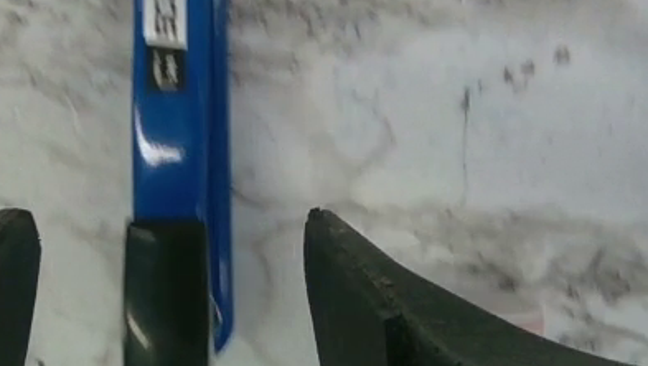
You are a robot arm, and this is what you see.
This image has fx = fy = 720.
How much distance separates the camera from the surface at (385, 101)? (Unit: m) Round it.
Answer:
Around 0.26 m.
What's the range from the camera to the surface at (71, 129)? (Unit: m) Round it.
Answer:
Around 0.26 m.
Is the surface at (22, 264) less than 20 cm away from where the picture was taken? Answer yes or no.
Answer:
Yes.
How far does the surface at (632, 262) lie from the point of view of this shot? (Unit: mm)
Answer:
Around 285 mm.
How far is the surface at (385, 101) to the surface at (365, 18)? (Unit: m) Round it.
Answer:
Around 0.03 m.
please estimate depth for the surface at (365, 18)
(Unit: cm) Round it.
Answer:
Around 26 cm.
